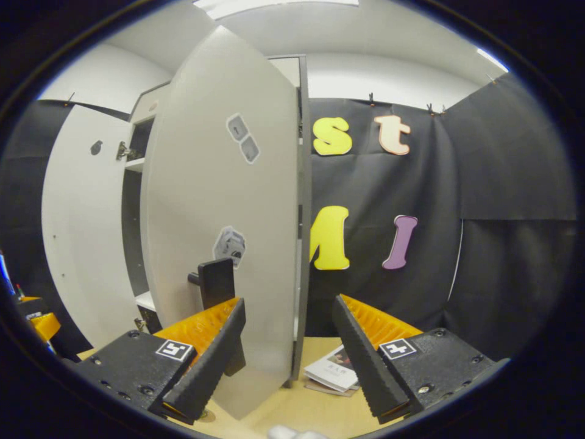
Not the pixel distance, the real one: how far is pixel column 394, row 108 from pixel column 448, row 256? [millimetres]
My estimate is 906 millimetres.
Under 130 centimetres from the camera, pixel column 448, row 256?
Yes.
